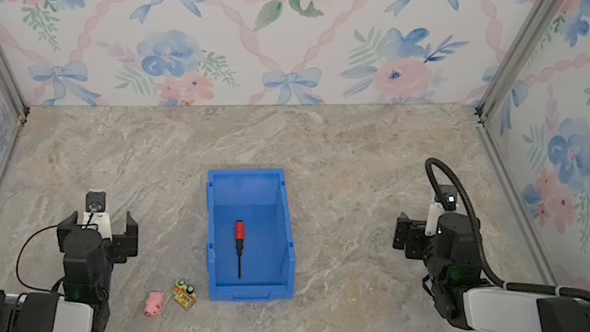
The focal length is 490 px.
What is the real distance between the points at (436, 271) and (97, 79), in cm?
86.0
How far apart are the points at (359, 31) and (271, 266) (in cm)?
55.5
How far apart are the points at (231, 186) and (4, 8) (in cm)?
61.9
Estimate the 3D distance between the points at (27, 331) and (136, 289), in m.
0.46
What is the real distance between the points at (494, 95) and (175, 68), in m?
0.78
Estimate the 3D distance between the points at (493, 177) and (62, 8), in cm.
102.7
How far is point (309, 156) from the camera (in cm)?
113.3
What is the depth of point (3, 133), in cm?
120.2
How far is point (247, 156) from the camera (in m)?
1.14
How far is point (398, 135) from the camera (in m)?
1.18
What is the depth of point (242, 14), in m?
1.06
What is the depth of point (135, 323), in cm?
89.2
